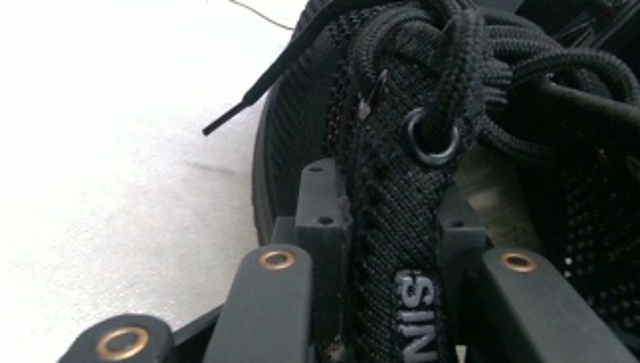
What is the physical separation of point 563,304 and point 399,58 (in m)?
0.06

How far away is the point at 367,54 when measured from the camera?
0.299 feet

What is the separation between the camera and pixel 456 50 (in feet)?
0.26

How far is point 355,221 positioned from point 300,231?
0.01m

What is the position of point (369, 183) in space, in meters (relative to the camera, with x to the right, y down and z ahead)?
(0.009, 0.000, 0.081)

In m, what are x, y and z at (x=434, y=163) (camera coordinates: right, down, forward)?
(0.022, -0.003, 0.081)

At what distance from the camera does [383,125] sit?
3.36 inches

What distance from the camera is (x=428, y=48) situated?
0.09m

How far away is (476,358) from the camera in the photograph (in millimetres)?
69

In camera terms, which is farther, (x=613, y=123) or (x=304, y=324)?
(x=613, y=123)

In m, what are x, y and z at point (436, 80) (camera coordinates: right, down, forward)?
(0.024, -0.020, 0.087)

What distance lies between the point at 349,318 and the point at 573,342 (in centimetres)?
3.8

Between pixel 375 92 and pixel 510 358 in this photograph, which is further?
pixel 375 92

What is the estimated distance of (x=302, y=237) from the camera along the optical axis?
0.08 metres

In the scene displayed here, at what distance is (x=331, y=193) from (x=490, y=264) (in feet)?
0.12

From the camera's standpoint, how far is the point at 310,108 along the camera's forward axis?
0.13 meters

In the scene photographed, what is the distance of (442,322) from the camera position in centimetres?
7.4

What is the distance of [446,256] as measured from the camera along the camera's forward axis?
0.08m

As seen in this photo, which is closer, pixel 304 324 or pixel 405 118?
pixel 304 324
